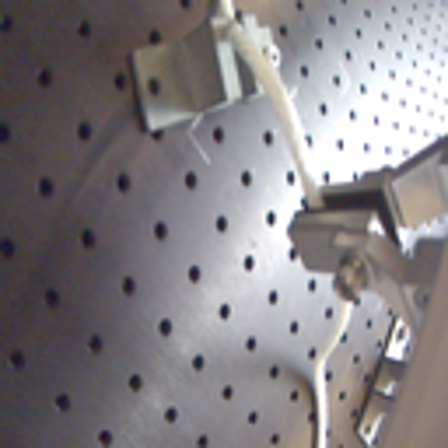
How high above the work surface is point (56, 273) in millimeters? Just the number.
0
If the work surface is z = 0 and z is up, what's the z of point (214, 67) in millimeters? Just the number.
23
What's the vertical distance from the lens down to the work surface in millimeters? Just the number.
156
